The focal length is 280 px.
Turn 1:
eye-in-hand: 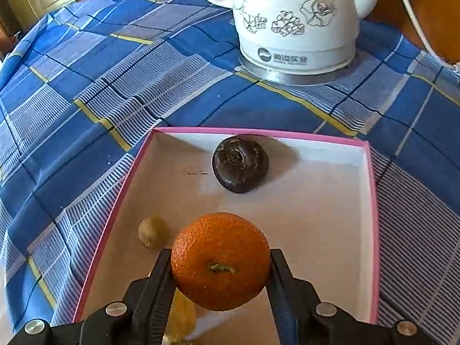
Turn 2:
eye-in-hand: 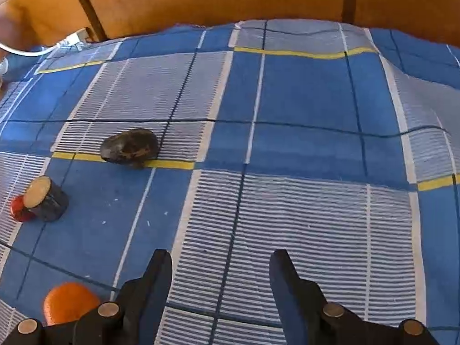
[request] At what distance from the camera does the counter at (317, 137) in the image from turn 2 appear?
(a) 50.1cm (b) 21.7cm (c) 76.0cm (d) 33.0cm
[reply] (b) 21.7cm
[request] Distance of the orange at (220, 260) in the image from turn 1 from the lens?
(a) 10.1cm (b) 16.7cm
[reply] (a) 10.1cm
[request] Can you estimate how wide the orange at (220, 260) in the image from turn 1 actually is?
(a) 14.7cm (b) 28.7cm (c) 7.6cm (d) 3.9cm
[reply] (d) 3.9cm
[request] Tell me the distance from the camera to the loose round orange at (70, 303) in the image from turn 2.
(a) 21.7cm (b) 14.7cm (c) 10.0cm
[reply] (b) 14.7cm
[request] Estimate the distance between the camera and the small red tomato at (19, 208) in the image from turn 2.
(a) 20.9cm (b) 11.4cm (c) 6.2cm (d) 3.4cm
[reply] (a) 20.9cm
